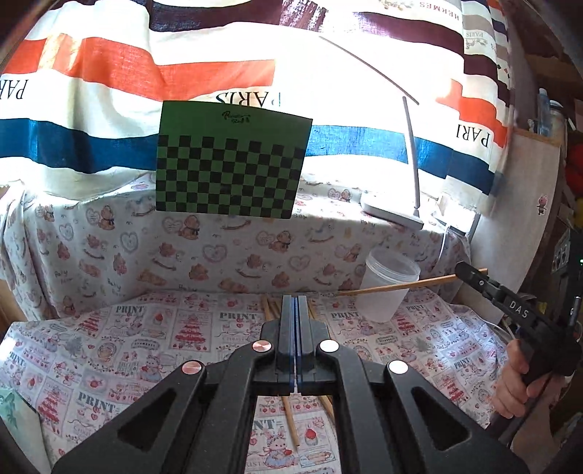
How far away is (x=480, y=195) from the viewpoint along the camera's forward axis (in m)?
0.352

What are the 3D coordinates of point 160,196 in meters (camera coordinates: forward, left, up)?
(0.229, 0.154, 0.056)

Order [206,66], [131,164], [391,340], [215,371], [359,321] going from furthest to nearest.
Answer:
[359,321], [391,340], [131,164], [206,66], [215,371]

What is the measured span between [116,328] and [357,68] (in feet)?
1.960

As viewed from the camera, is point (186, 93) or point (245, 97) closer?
point (186, 93)

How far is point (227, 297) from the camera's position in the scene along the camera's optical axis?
33.8 centimetres

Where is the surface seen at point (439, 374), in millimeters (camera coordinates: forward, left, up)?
(244, -230, -201)

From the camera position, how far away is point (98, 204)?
22.5 centimetres

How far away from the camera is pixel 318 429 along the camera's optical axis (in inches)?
6.77

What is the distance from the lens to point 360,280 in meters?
0.420

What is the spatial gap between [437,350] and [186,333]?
0.397 m

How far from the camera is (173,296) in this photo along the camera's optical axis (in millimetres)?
306

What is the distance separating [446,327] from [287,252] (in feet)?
1.174

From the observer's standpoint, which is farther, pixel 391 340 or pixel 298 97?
pixel 298 97

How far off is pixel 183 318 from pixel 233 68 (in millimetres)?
368

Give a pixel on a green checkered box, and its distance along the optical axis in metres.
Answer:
[231,164], 0.236 metres

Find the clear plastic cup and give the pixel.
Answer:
(382, 306)

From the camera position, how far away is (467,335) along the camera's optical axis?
0.323 m

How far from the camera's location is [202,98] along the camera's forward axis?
0.276 metres
